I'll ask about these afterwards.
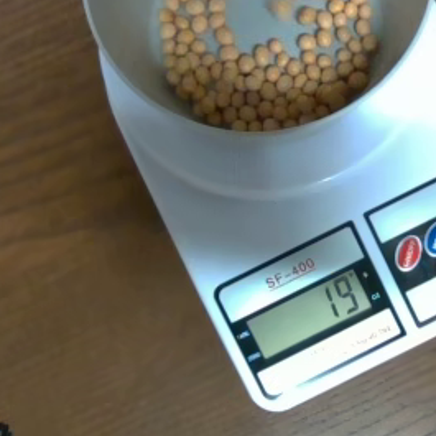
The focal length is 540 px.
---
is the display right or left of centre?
right

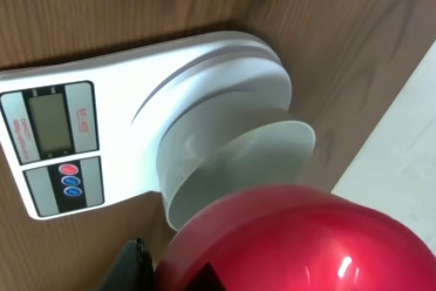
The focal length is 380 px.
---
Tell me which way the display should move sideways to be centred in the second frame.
right

